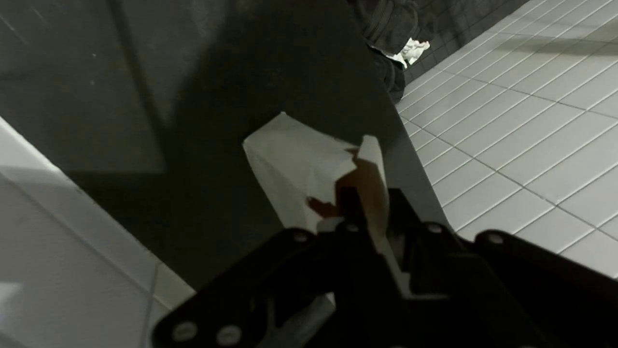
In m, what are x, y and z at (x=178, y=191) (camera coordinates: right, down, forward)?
(-0.089, 0.012, 0.241)

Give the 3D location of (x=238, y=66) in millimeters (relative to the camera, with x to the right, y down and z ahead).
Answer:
(-43, -65, 215)

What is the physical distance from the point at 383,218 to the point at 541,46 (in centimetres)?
112.5

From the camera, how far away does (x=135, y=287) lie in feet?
0.727

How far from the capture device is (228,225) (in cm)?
26.2

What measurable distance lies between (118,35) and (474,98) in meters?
0.998

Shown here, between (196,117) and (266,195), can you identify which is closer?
(196,117)

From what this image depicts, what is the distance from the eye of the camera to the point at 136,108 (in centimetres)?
21.4

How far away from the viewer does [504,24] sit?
1.223 meters

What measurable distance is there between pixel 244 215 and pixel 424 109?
959mm

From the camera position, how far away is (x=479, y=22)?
1.243 metres

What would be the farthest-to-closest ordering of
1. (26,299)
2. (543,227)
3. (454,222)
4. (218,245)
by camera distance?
(454,222), (543,227), (218,245), (26,299)

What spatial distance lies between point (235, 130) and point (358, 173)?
10.5cm

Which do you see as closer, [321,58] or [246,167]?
[321,58]

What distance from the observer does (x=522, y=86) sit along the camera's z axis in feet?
3.030

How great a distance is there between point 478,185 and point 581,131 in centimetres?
22.2

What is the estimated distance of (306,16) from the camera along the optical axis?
0.690 ft

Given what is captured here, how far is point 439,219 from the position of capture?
30.3cm

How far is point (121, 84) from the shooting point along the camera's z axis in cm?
20.7

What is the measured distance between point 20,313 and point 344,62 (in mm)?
209

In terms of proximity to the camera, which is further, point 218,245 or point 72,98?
point 218,245

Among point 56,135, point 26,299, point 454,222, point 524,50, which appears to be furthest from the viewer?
point 524,50

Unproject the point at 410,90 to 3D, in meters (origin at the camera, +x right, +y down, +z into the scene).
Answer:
(0.354, -0.295, 1.244)
